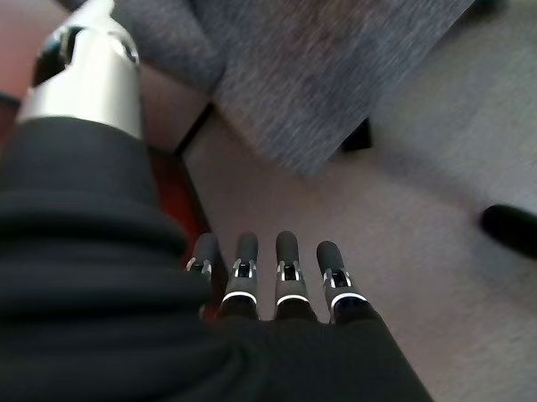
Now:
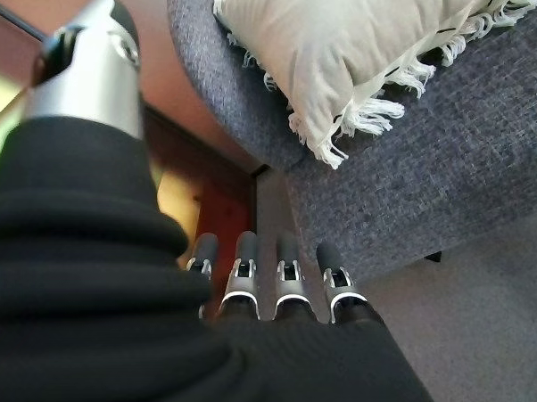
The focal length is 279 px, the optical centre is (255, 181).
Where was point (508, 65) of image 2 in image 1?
out of view
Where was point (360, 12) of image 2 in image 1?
out of view
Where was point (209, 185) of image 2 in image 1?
hidden
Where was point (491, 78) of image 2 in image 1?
out of view
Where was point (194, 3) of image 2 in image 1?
out of view
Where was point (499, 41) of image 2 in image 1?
out of view
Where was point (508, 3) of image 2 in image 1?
out of view
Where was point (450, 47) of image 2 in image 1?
out of view
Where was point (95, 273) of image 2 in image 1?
on the gripper
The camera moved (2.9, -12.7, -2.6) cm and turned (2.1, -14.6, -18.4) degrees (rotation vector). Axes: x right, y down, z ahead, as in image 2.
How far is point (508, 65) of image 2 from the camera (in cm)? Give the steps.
Match in image 1: out of view, so can't triangulate
Depth ≈ 35.7 cm
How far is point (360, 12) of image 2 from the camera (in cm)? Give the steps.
Match in image 1: out of view, so can't triangulate
Depth ≈ 35.2 cm
